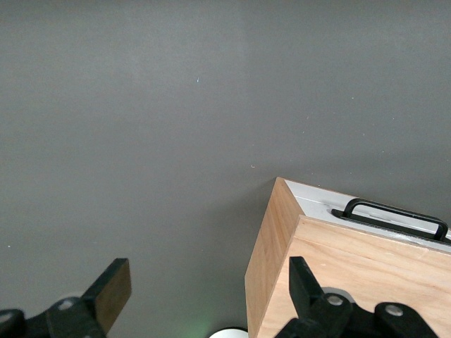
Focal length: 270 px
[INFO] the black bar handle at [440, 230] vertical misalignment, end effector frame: Down: 2.2 inches.
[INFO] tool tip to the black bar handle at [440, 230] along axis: 10.5 inches.
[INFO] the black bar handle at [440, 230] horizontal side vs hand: Right.
